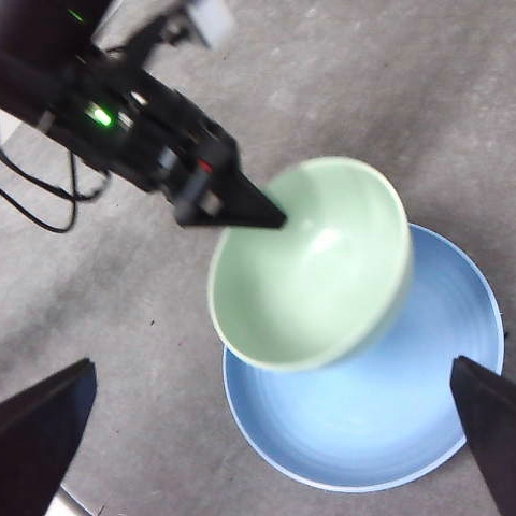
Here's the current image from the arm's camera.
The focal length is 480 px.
How should I move — left/right, up/down — so the gripper aims at the plate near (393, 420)? Reply in plain English. In its own frame, the gripper should go toward the plate by 7.9cm to the right and 14.4cm down.
State the lateral offset of the bowl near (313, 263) with respect to the gripper tips. Reply in plain English. Relative to the jaws, the side-to-side position of the bowl is 2.8cm to the right.
Along the approach direction, how far is the bowl past the fingertips? Reply in plain English. Along the tool axis, the bowl sits beyond the tool tip by 21.7cm.
